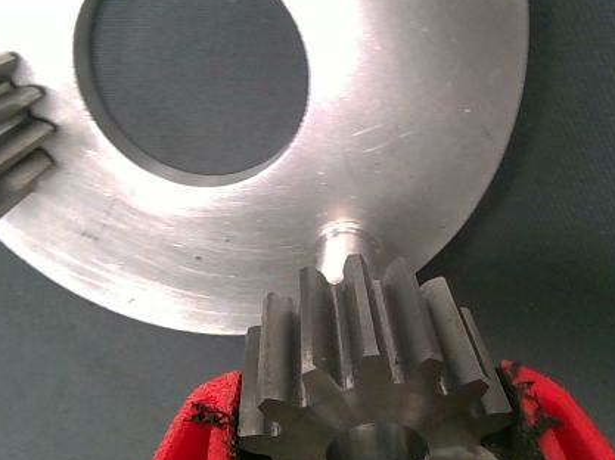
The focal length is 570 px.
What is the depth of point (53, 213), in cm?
13.6
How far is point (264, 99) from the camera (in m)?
0.127
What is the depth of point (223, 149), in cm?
13.3
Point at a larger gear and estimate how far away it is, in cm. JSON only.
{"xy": [372, 400], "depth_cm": 8.0}
